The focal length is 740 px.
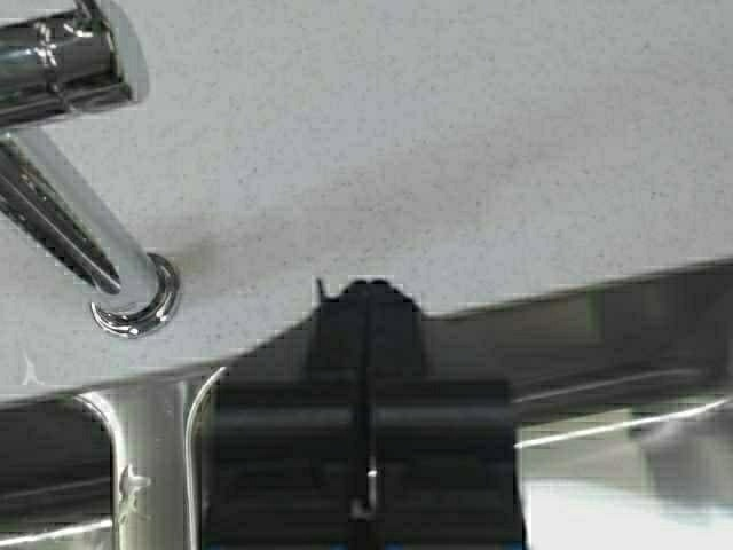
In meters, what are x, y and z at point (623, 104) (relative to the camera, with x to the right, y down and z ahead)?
(0.140, -0.093, 0.456)

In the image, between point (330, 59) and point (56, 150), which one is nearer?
point (56, 150)

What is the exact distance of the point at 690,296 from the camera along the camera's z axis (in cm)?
43.3

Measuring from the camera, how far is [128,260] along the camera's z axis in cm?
38.3

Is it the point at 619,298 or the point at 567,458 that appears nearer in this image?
the point at 619,298

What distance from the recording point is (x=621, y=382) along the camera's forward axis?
537 mm

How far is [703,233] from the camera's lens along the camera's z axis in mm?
412

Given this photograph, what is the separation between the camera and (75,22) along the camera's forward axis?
0.838 feet

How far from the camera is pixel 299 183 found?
1.473 feet

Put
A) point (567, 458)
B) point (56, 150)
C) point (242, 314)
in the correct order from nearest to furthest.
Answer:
point (56, 150), point (242, 314), point (567, 458)

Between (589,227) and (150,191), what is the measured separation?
26.4cm

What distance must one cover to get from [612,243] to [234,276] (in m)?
0.215

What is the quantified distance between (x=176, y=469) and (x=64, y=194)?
15.2cm

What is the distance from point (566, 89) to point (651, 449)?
0.269 metres

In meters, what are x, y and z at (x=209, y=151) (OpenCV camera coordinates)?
(-0.119, -0.065, 0.466)

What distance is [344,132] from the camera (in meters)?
0.464

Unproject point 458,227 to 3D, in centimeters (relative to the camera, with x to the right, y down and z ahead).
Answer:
(3.5, -1.6, 42.7)

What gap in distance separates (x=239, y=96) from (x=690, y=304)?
1.021 ft

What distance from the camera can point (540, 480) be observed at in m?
0.538

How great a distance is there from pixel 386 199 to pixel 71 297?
0.190m

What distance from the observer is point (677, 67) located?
1.528ft

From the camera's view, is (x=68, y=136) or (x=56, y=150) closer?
(x=56, y=150)

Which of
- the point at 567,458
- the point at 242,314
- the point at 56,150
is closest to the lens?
the point at 56,150
